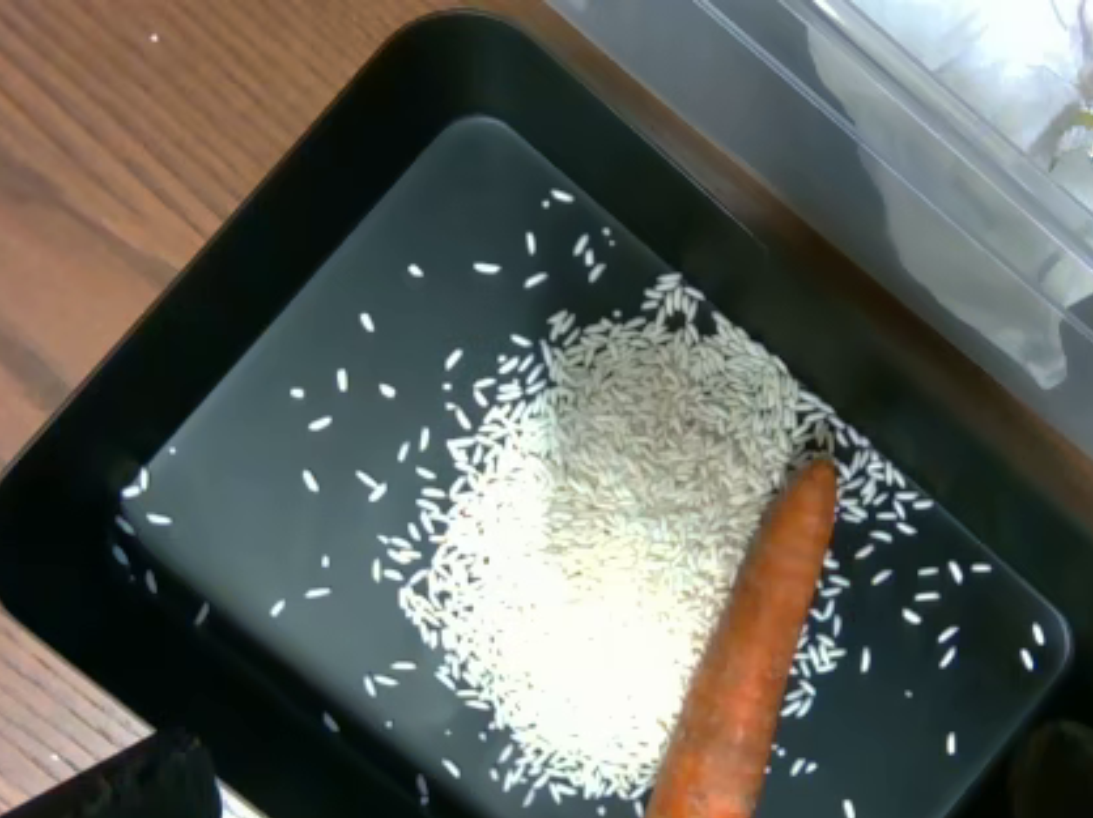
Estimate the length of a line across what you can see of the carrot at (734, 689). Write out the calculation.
Physical size ≈ 2.4 cm
Opposite edges: (694, 678), (780, 703)
Apparent size = √((780 − 694)² + (703 − 678)²) = 90 px
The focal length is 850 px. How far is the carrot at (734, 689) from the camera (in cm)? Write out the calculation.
Distance from the camera = focal length × physical size ÷ apparent size = 850 × 2.4 ÷ 90 = 22.7 cm
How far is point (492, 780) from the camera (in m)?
0.24
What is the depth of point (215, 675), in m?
0.23
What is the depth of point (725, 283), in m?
0.24
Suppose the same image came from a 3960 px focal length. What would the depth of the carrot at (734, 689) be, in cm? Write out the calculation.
Distance from the camera = focal length × physical size ÷ apparent size = 3960 × 2.4 ÷ 90 = 105.6 cm
